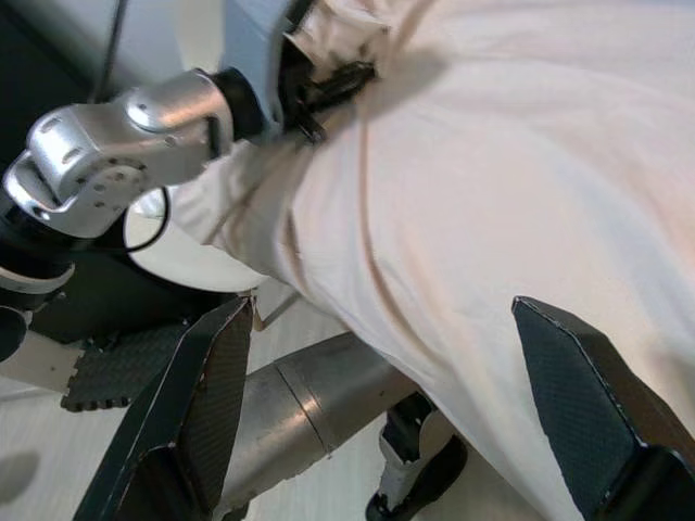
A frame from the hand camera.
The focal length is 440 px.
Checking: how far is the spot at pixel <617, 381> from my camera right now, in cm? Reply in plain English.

The range from the camera to the spot at pixel <617, 381> is 7.6 cm.

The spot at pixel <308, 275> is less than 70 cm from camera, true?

Yep

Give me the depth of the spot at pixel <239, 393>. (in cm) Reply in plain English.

The depth of the spot at pixel <239, 393> is 9.1 cm.

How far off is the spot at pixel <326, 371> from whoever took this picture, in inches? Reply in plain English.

The depth of the spot at pixel <326, 371> is 14.5 in.

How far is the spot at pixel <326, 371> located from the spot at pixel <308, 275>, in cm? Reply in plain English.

Measured in 3D, the distance from the spot at pixel <326, 371> to the spot at pixel <308, 275> is 10.0 cm.

